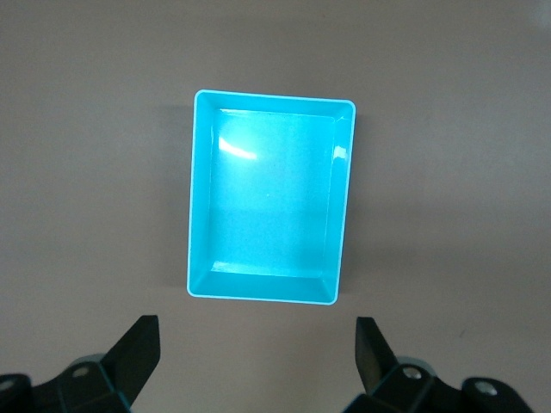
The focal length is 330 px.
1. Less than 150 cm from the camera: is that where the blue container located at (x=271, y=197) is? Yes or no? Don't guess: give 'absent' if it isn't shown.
Yes
